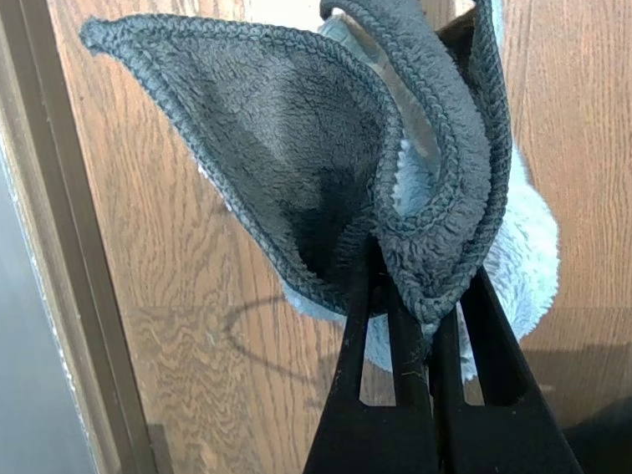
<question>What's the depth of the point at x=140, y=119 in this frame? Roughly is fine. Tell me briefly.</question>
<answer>It's roughly 18 inches from the lens.</answer>
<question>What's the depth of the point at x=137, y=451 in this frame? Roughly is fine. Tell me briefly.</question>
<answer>It's roughly 22 inches from the lens.</answer>
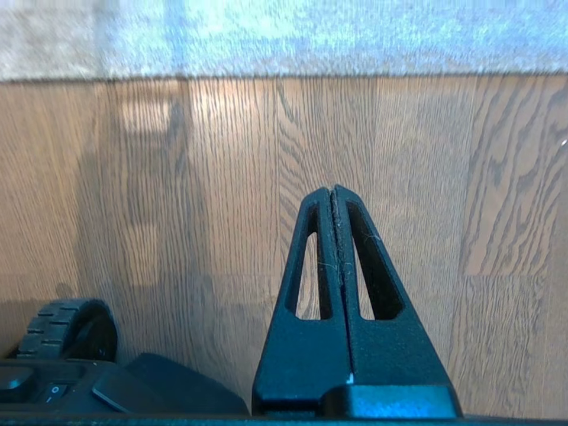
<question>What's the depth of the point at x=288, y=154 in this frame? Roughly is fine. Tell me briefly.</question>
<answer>It's roughly 20 inches from the lens.</answer>
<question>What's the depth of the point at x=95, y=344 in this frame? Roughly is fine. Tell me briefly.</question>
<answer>It's roughly 20 inches from the lens.</answer>
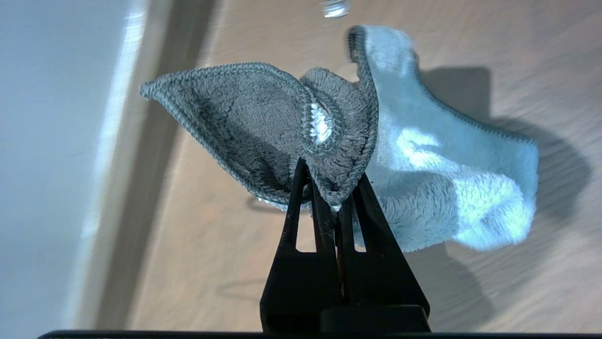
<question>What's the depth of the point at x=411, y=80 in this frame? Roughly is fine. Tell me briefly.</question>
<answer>It's roughly 8 inches from the lens.</answer>
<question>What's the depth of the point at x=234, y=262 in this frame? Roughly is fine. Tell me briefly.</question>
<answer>It's roughly 13 inches from the lens.</answer>
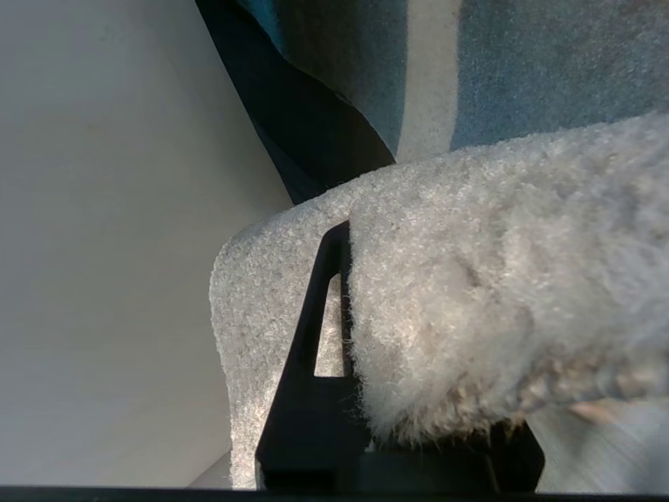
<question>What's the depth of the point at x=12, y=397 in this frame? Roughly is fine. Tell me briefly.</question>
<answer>It's roughly 13 inches from the lens.</answer>
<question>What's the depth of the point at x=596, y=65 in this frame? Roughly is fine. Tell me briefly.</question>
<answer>It's roughly 8 inches from the lens.</answer>
